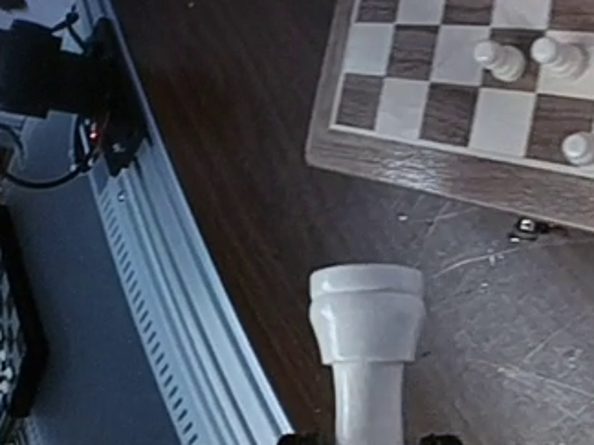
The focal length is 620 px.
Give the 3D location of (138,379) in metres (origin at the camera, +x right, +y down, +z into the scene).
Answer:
(-0.146, 0.146, 0.550)

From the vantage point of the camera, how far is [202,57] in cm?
50.7

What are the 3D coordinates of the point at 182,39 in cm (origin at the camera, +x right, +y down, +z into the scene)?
(-10.5, -16.2, 53.7)

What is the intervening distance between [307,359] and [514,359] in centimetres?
14.6

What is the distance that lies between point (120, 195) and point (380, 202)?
0.33 meters

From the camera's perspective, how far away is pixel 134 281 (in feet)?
1.84

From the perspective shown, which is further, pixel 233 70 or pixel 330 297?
pixel 233 70

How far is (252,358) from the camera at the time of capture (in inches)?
17.03

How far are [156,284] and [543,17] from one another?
1.275ft

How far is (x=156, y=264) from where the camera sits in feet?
1.75

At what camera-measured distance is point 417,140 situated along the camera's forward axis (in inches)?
12.12

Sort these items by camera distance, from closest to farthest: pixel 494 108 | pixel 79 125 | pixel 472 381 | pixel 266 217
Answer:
pixel 494 108
pixel 472 381
pixel 266 217
pixel 79 125

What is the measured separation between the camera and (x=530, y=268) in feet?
0.93

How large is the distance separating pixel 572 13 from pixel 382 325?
0.711 feet

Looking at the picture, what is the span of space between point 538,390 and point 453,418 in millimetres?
52

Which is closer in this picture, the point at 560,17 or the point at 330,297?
the point at 330,297

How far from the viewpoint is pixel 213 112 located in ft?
1.60

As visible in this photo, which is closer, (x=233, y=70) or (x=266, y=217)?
(x=266, y=217)

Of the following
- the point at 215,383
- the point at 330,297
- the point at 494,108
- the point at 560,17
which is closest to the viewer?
the point at 330,297

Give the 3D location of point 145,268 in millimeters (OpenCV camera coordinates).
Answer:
(-135, 43, 548)

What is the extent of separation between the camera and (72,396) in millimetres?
665

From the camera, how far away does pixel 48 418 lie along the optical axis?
2.371ft

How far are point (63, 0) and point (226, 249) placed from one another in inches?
19.51
